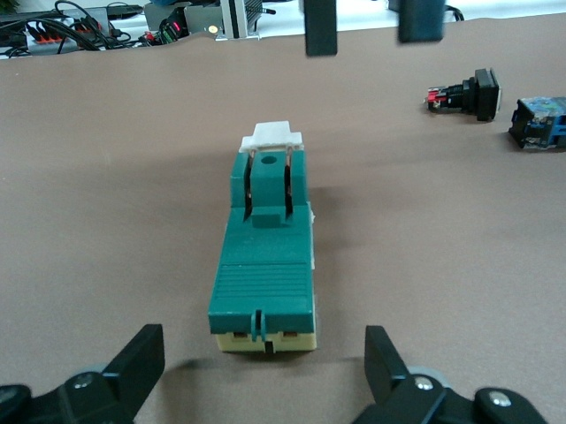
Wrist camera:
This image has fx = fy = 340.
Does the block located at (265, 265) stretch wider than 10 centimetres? no
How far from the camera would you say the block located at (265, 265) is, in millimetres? 155 millimetres
